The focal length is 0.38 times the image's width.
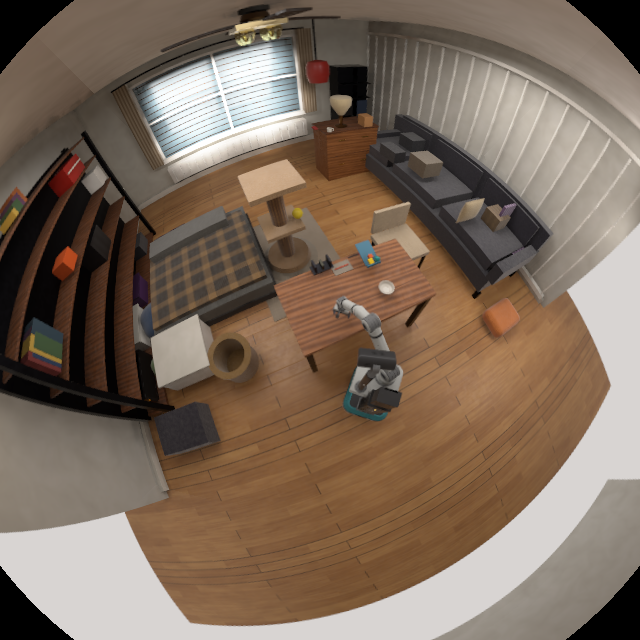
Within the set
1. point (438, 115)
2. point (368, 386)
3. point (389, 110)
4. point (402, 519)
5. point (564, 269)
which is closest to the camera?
point (368, 386)

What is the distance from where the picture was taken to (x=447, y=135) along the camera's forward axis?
9.542 ft

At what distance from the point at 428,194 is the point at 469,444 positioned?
10.572 feet

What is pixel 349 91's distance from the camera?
343.3 centimetres

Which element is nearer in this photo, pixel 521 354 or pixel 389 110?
pixel 521 354

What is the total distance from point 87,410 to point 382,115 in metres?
7.007

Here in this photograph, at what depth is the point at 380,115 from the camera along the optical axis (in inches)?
155.80

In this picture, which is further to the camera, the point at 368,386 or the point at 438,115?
the point at 438,115

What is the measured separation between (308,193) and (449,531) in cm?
522.4

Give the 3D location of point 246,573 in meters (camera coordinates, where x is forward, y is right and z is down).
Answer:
(1.616, -0.853, 2.942)

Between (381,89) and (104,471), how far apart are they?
7.411 m

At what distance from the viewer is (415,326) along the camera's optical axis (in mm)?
2716

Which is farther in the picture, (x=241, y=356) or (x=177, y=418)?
(x=241, y=356)

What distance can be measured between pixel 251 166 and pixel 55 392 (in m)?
5.044

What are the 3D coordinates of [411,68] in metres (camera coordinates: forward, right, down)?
(2.442, 1.642, -4.514)

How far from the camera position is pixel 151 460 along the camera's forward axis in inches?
82.54

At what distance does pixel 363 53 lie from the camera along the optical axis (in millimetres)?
2873

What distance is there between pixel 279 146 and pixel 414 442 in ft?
19.874

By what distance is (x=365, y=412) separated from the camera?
6.964 feet

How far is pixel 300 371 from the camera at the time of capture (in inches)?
102.02

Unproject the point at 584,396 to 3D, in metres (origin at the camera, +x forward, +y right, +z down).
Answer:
(2.048, 4.193, 1.213)

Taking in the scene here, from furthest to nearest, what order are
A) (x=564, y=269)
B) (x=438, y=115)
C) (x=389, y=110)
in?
(x=389, y=110) → (x=438, y=115) → (x=564, y=269)

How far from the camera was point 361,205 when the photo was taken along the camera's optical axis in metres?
3.553
